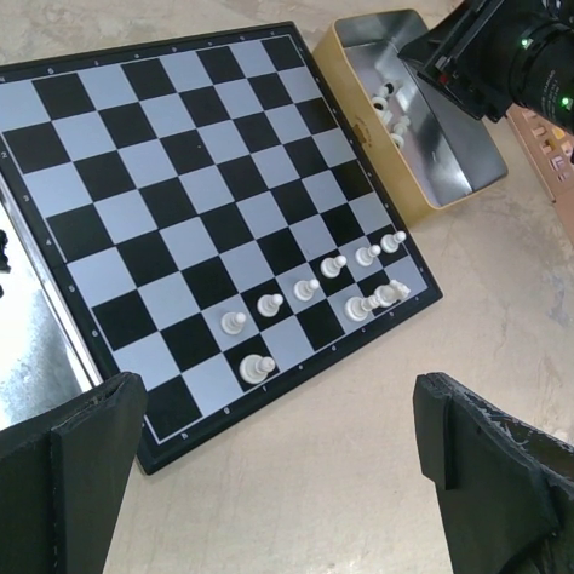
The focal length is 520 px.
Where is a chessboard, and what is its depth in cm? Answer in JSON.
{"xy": [200, 194], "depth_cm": 37.9}
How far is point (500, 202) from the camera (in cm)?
54.8
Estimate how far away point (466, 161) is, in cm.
51.6
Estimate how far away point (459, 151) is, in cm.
52.0
